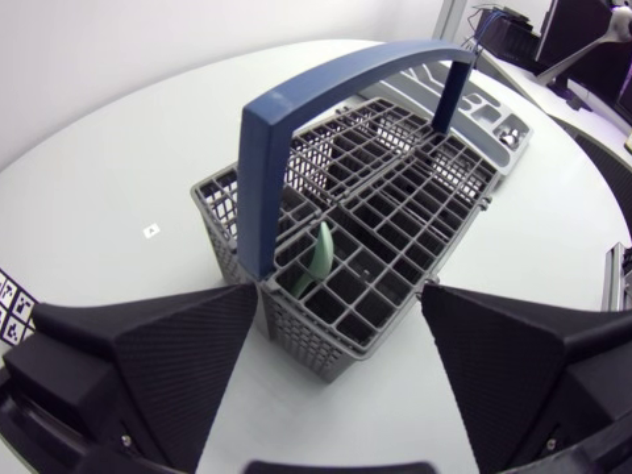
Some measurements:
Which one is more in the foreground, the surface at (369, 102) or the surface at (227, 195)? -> The surface at (227, 195).
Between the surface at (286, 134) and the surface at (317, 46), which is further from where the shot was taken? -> The surface at (317, 46).
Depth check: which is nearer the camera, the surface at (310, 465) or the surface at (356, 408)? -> The surface at (310, 465).
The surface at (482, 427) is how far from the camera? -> 60 mm.
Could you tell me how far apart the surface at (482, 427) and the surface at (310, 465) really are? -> 188 mm.
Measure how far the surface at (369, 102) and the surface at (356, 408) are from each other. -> 283 mm.
